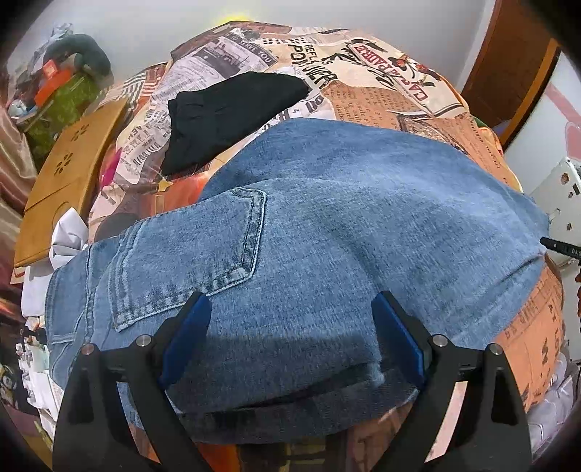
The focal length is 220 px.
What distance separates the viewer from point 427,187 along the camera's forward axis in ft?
0.533

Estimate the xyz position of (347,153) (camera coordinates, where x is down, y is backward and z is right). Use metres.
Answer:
(-0.071, -0.181, 0.049)

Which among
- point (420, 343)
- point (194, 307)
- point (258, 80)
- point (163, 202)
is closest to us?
point (420, 343)

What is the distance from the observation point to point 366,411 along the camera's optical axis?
8.0 cm

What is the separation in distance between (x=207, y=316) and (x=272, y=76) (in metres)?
0.420

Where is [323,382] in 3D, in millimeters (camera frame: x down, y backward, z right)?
(71, -89, 16)

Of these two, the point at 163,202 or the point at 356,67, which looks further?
the point at 356,67

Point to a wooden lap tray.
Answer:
[69,182]

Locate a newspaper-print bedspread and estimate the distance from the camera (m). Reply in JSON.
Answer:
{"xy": [381, 98], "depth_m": 0.300}

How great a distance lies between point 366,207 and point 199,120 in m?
0.321

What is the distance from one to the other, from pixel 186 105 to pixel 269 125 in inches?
8.20

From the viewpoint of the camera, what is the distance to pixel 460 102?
14.46 inches

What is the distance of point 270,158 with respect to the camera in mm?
187

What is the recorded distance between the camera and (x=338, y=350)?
3.78 inches

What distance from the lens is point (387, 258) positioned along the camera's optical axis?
121mm

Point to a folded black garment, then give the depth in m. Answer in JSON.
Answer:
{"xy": [225, 116], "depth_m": 0.320}

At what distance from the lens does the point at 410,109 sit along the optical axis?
0.978 feet

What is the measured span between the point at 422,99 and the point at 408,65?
14.0 centimetres

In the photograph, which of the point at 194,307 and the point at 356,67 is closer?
the point at 194,307

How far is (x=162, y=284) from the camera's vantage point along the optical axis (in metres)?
0.124
